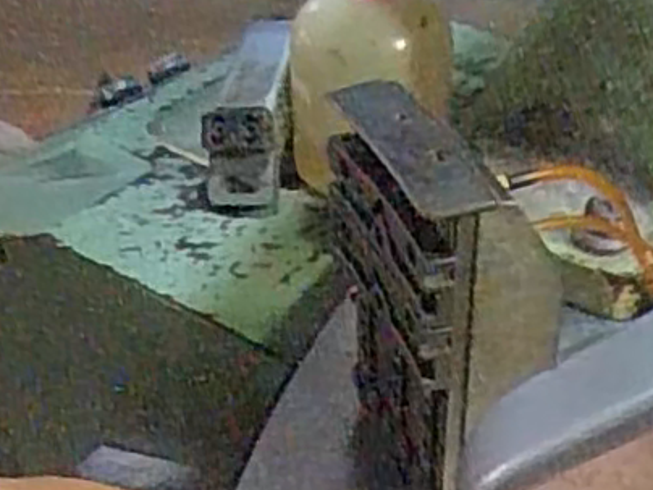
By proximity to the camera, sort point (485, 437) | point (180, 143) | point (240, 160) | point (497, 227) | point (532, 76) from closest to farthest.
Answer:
point (485, 437), point (497, 227), point (532, 76), point (240, 160), point (180, 143)

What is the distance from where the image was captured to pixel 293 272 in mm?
523

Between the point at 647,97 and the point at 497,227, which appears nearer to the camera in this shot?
the point at 497,227

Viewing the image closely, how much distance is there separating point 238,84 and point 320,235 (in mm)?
99

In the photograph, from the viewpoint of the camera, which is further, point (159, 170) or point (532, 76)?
point (159, 170)

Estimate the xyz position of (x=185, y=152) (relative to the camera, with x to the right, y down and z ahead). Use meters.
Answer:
(-0.080, -0.052, 0.613)

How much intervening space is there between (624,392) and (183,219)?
37.0 centimetres

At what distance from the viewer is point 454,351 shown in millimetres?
301

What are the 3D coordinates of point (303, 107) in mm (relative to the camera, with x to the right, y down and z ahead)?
(-13, -75, 593)

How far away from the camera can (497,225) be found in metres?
0.281

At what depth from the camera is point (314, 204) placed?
567mm

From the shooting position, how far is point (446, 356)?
0.303 m

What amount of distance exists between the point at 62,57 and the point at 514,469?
9.145 feet

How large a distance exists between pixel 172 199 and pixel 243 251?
0.061 metres

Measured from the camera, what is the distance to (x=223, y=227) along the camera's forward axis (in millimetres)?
554

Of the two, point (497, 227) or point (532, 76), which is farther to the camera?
point (532, 76)

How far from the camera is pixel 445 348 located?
302mm

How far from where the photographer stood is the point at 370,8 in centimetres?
52.9

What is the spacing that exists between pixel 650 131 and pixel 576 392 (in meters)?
0.251

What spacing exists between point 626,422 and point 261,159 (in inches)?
14.17

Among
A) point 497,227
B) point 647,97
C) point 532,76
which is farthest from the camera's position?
point 532,76

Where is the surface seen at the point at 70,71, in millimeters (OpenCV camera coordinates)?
(-662, -446, 2807)

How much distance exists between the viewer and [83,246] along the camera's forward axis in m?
0.550
